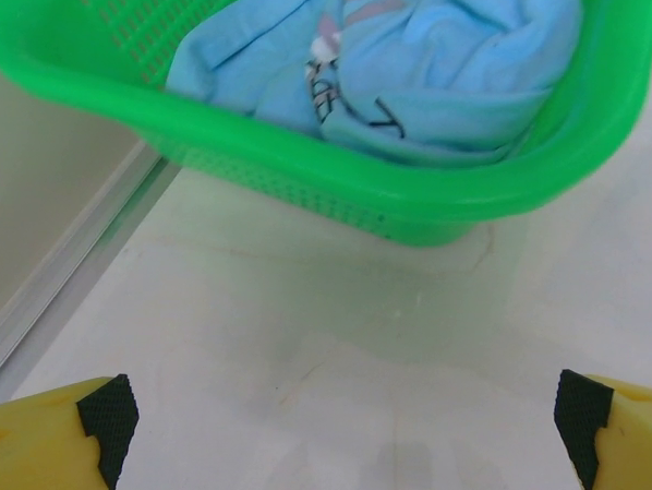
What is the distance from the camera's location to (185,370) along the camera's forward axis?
0.662ft

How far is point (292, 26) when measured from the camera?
292mm

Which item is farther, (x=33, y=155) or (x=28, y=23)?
(x=33, y=155)

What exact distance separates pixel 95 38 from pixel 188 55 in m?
0.057

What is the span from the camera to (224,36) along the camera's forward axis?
0.904ft

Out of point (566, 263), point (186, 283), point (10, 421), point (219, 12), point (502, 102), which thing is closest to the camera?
point (10, 421)

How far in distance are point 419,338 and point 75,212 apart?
0.215m

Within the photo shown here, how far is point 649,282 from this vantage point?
0.622 feet

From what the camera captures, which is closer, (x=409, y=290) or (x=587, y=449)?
(x=587, y=449)

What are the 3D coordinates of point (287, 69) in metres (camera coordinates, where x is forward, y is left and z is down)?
(0.251, 0.023, -0.103)

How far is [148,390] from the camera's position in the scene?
0.200m

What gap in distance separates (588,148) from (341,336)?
0.413ft

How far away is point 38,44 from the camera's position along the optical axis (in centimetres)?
19.0

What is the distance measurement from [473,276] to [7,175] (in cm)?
25.2

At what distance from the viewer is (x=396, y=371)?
7.40 inches

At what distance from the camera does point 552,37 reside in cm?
17.7

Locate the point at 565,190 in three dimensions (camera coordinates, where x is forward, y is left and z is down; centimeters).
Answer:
(11.6, -6.6, -1.5)

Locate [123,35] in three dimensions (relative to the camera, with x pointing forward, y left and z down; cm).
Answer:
(23.4, 11.1, -11.5)

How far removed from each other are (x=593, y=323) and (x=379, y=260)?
3.90 inches

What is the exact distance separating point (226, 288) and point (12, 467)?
6.12 inches

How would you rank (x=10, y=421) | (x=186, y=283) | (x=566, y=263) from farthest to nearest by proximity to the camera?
1. (x=186, y=283)
2. (x=566, y=263)
3. (x=10, y=421)

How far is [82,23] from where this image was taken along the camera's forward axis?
212 millimetres

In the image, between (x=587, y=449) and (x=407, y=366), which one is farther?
(x=407, y=366)
